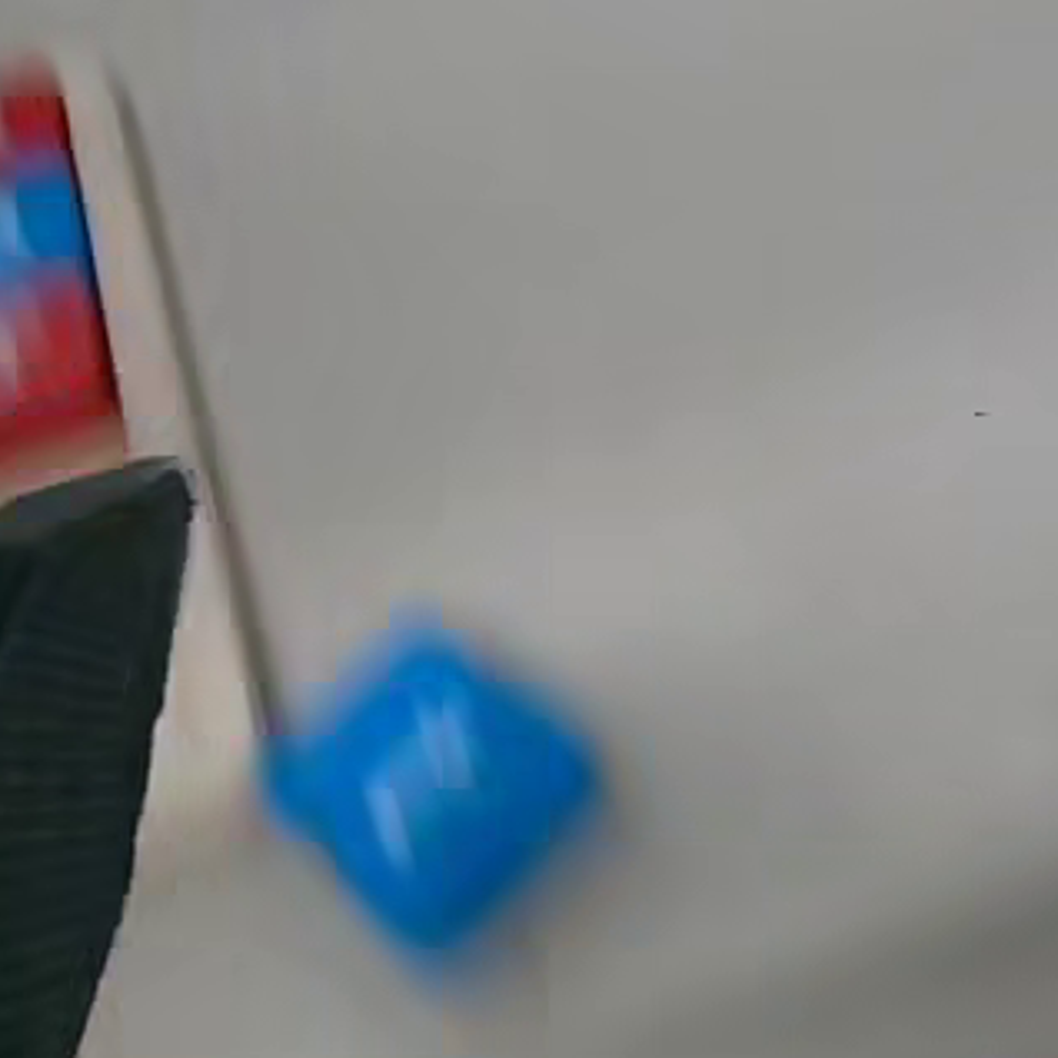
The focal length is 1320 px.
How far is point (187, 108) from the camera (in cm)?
23.8
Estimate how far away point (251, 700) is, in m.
0.156
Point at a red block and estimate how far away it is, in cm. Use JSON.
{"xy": [4, 377], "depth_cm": 19.0}
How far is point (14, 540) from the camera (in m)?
0.077
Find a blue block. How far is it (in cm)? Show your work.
Position in the image: (434, 780)
Edges: (342, 693), (530, 881)
Size in pixels = √((530 - 342)² + (881 - 693)²) = 266 px
True size ≈ 2.9 cm
Depth = focal length × true size / size in pixels = 1320 × 2.9 / 266 = 14.4 cm
